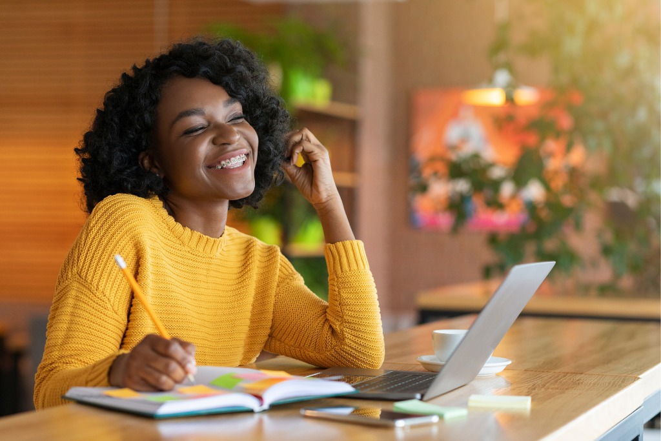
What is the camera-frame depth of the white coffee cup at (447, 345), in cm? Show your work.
Opposite edges: (432, 333), (466, 333)
Actual size parallel to the image plane ≈ 4.6 cm
Size in pixels = 466 − 432 = 34 px
Focal length ≈ 1650 px
Distance from the camera = focal length × actual size ÷ size in pixels = 1650 × 4.6 ÷ 34 = 223.2 cm
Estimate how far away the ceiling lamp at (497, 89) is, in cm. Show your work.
Opposite edges: (462, 94), (540, 93)
Actual size parallel to the image plane ≈ 31.9 cm
Size in pixels = √((540 − 462)² + (94 − 93)²) = 78 px
Distance from the camera = focal length × actual size ÷ size in pixels = 1650 × 31.9 ÷ 78 = 674.8 cm
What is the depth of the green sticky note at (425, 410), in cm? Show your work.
Opposite edges: (394, 403), (466, 415)
Actual size parallel to the image plane ≈ 8.2 cm
Size in pixels = √((466 − 394)² + (415 − 403)²) = 73 px
Distance from the camera = focal length × actual size ÷ size in pixels = 1650 × 8.2 ÷ 73 = 185.3 cm
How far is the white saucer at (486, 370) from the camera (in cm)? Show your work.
Opposite edges: (416, 360), (511, 362)
Actual size parallel to the image plane ≈ 12.6 cm
Size in pixels = √((511 − 416)² + (362 − 360)²) = 95 px
Distance from the camera = focal length × actual size ÷ size in pixels = 1650 × 12.6 ÷ 95 = 218.8 cm
